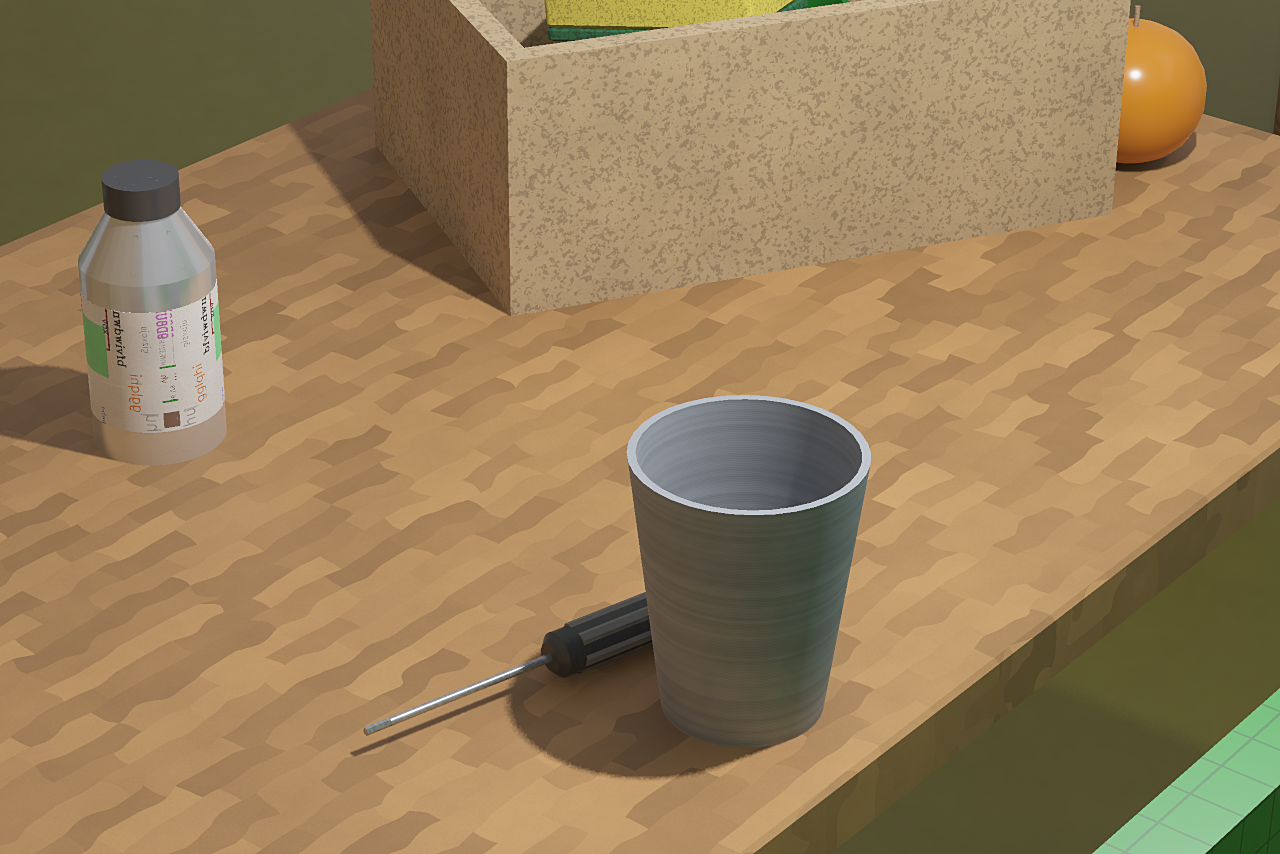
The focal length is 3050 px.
Query: Looking at the picture, what's the actual width of the cup?
Result: 2.8 in.
Query: Which of the bottle and the cup is at the front, depth-wise?
Result: The cup.
Query: Find the depth of the screwdriver.
Result: 42.5 in.
Query: Do you know how wide the bottle is?
Result: 2.1 in.
Query: how long is the bottle
Result: 4.8 in.
Query: real length of the cup?
Result: 4.7 in.
Query: How far is the screwdriver near <564, 651> to the bottle near <151, 322>?
Result: 9.1 in.
